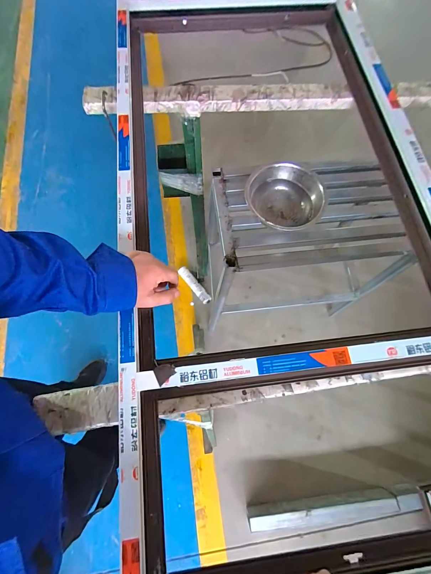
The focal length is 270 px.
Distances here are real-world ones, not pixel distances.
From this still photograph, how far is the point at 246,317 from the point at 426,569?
3.458ft

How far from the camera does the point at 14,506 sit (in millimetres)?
231

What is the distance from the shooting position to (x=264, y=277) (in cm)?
139.0

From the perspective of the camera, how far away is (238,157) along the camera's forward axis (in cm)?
177.5

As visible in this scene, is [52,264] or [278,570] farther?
[278,570]

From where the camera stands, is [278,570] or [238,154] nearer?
[278,570]

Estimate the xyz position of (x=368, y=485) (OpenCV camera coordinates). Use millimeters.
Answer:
(627, 817, 1121)

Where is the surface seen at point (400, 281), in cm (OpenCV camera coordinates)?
(92.0, -2.6, 135.7)

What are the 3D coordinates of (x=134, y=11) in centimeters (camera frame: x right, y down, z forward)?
(-23.7, -80.8, 80.2)

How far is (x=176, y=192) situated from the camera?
1.021 meters

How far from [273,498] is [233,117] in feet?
5.987

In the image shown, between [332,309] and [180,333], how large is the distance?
73.3 centimetres

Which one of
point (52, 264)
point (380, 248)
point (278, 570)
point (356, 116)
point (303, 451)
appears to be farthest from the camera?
point (356, 116)

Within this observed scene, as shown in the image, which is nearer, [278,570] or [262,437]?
[278,570]

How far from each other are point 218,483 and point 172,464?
0.680ft

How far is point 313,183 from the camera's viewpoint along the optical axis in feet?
2.359

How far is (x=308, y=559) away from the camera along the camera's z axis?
0.406m

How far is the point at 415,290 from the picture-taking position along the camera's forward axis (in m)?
1.319

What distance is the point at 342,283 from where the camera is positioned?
4.453 ft

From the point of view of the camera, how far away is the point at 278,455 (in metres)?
1.149

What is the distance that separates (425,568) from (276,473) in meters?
0.845

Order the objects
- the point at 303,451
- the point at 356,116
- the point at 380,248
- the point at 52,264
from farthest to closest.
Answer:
the point at 356,116, the point at 303,451, the point at 380,248, the point at 52,264

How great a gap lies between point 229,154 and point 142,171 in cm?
102.2
